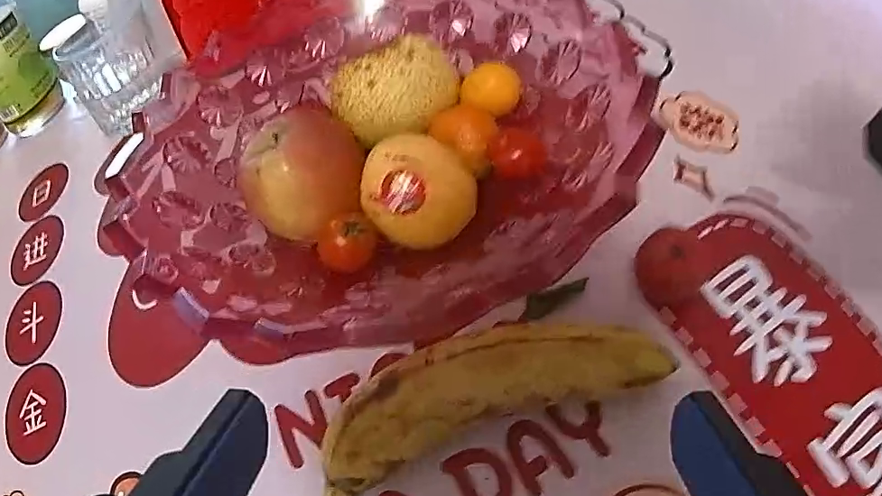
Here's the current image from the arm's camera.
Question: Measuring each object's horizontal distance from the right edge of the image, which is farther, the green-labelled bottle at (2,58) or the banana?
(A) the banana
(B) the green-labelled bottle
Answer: B

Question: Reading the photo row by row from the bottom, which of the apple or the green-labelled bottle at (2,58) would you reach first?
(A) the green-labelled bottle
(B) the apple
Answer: B

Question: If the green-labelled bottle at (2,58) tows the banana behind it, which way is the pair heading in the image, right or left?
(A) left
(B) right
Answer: A

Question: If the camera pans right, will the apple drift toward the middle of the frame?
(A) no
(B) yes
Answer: A

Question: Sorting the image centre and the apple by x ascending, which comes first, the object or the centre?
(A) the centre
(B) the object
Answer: B

